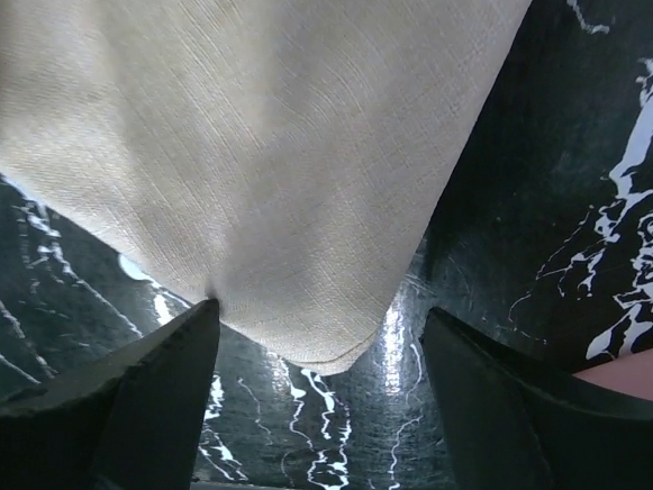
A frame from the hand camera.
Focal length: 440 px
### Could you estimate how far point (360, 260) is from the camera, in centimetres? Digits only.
14.1

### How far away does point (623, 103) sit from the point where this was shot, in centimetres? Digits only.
11.2

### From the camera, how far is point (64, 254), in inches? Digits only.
6.5

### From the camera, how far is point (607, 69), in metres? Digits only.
0.108

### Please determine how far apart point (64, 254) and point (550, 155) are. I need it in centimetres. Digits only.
17.0

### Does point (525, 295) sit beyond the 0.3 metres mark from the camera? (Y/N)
N.

